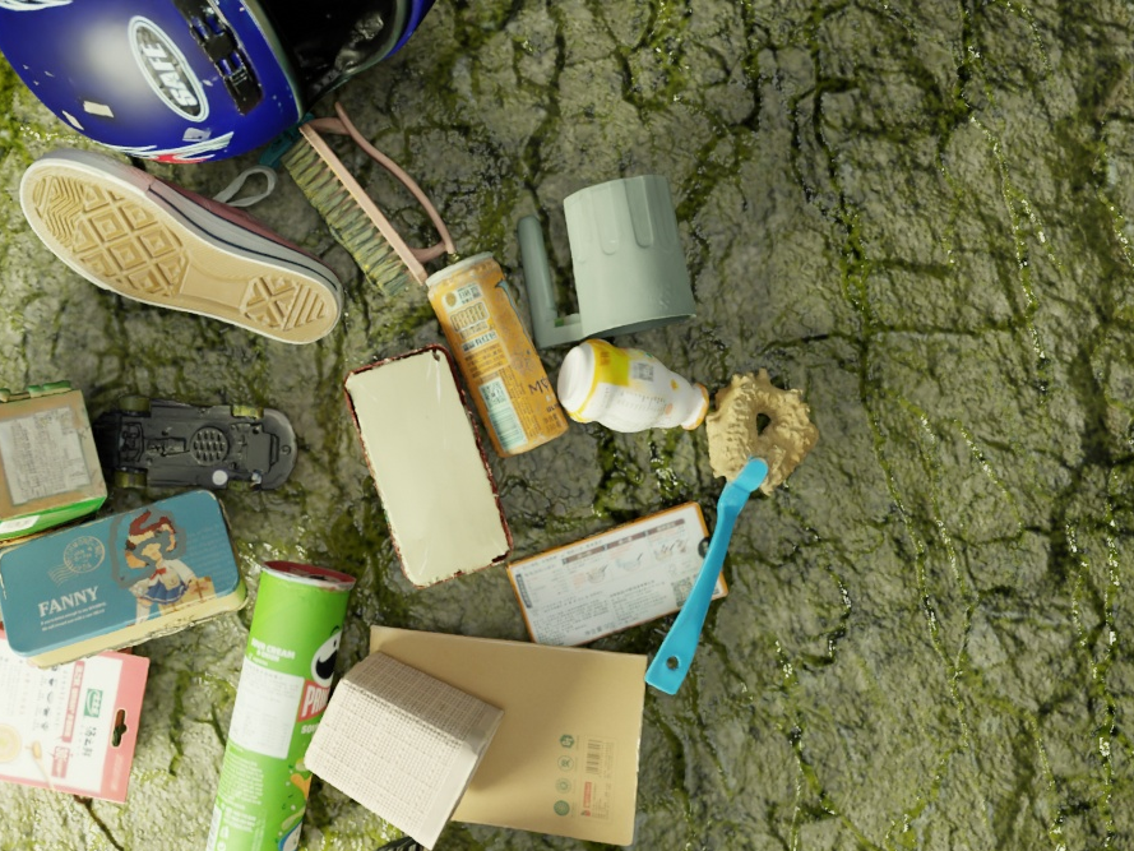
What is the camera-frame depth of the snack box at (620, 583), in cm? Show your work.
Edges: (520, 606), (708, 540)
Actual span across the line of sight ~ 15.2 cm
Apparent span = sqrt((708 - 520)**2 + (606 - 540)**2) = 199 px
Focal length ~ 1170 px
Distance = focal length * actual span / apparent span = 1170 * 15.2 / 199 = 89.4 cm
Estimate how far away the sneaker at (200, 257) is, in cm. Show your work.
Edges: (20, 184), (340, 319)
Actual span across the line of sight ~ 25.5 cm
Apparent span = sqrt((340 - 20)**2 + (319 - 184)**2) = 347 px
Distance = focal length * actual span / apparent span = 1170 * 25.5 / 347 = 86.0 cm
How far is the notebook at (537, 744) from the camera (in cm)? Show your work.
Edges: (368, 649), (642, 679)
Actual span across the line of sight ~ 20.7 cm
Apparent span = sqrt((642 - 368)**2 + (679 - 649)**2) = 276 px
Distance = focal length * actual span / apparent span = 1170 * 20.7 / 276 = 87.8 cm
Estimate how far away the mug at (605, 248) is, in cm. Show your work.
Edges: (524, 275), (681, 245)
Actual span across the line of sight ~ 11.8 cm
Apparent span = sqrt((681 - 524)**2 + (275 - 245)**2) = 160 px
Distance = focal length * actual span / apparent span = 1170 * 11.8 / 160 = 86.3 cm
